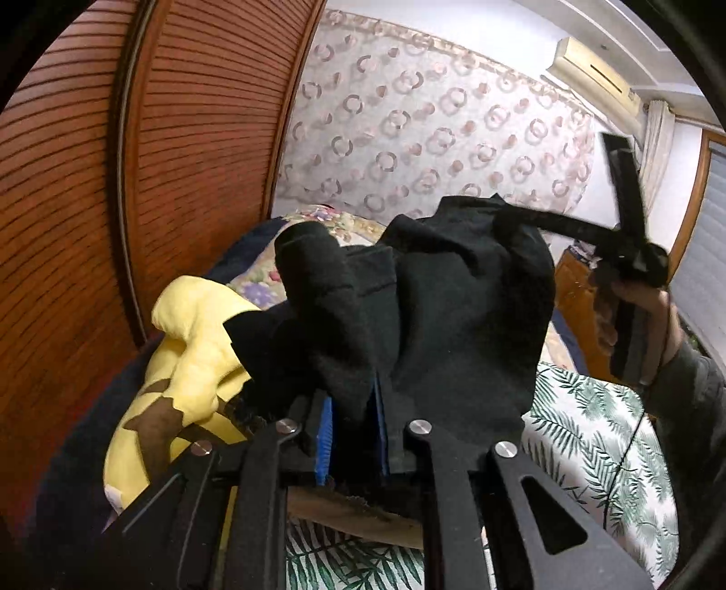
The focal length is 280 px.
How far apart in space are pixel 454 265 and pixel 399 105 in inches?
71.56

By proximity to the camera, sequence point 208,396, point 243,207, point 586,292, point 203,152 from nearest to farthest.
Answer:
point 208,396 → point 203,152 → point 243,207 → point 586,292

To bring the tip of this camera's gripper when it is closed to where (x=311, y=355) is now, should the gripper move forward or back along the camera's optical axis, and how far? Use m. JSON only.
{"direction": "back", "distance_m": 0.020}

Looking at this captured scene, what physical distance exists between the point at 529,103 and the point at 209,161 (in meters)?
1.992

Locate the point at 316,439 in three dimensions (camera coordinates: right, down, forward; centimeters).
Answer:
(-1.1, 3.8, 7.2)

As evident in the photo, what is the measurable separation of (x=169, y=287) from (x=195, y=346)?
128 millimetres

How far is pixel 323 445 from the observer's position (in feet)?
0.245

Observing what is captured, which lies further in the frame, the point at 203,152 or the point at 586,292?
the point at 586,292

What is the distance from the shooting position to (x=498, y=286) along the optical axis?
18.7cm

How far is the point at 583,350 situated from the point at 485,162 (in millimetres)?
1428

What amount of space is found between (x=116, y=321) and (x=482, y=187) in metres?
2.060

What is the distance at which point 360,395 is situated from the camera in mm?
103

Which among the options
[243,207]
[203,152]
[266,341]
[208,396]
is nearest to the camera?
[266,341]

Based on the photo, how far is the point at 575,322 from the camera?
151.8 centimetres

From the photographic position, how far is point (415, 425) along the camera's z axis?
76mm

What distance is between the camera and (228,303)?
0.328 metres

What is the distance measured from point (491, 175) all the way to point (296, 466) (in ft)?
6.766

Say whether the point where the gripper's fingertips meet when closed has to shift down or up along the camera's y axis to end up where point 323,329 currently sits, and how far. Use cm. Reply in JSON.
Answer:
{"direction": "up", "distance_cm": 2.5}

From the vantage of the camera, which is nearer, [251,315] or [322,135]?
[251,315]

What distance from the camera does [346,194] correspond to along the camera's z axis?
73.24 inches

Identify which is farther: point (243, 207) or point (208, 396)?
point (243, 207)

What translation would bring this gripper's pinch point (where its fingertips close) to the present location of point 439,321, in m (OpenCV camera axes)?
(0.049, -0.025, 0.026)

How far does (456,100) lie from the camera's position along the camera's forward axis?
1.389 m

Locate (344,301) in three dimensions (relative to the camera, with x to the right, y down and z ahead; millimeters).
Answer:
(-4, -1, 106)

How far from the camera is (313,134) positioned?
1652 mm

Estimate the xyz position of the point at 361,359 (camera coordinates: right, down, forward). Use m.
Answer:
(0.002, 0.021, 0.108)

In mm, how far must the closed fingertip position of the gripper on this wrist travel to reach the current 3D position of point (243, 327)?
61
